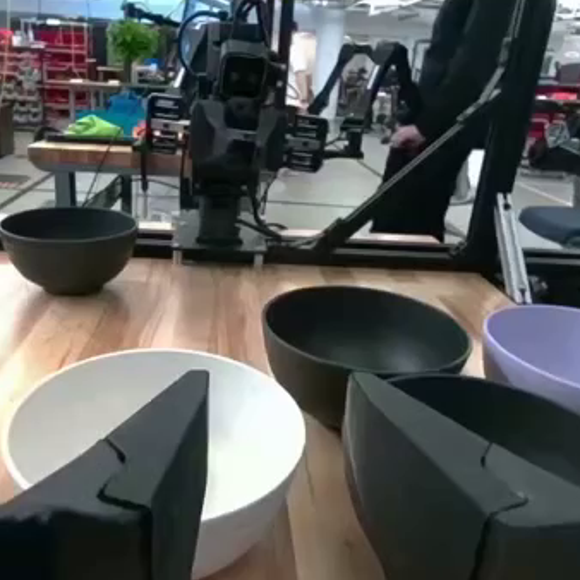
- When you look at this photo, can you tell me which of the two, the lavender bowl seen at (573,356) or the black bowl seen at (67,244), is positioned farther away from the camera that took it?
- The black bowl
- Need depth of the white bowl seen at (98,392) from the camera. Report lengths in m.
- About 0.334 m
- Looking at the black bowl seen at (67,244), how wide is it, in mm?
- About 127 mm
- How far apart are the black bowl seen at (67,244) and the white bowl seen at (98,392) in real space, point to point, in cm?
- About 26.9 cm
